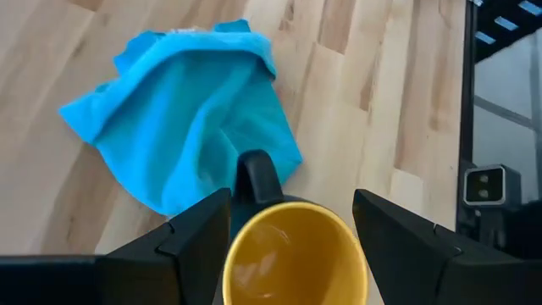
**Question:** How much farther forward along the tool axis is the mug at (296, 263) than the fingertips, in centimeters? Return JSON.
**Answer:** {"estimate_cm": 9.3}

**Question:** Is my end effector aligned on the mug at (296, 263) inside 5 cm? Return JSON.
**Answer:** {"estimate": false}

